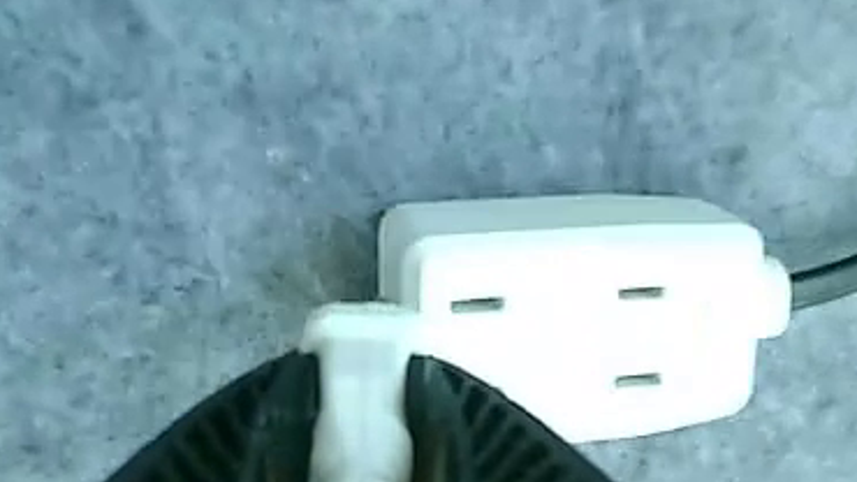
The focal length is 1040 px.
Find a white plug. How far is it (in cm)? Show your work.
Pixel: (612, 311)
Edge pixels: (580, 198), (591, 439)
Span in pixels = √((591 - 580)² + (439 - 198)²) = 241 px
Actual span ≈ 3.3 cm
Distance = focal length × actual span / span in pixels = 1040 × 3.3 / 241 = 14.2 cm
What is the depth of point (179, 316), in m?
0.143
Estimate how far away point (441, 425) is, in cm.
11.5
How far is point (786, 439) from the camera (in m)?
0.166
